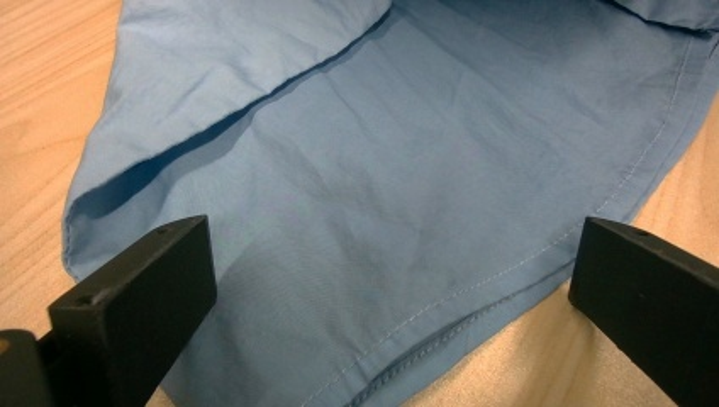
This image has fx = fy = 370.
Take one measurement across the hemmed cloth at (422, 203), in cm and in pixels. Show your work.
Physical span: about 15.3 cm
Edges: (66, 203), (641, 203)
Span in pixels = 641 - 66 = 575 px
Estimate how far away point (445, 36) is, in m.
0.140
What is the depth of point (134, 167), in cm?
10.3
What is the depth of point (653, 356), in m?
0.064
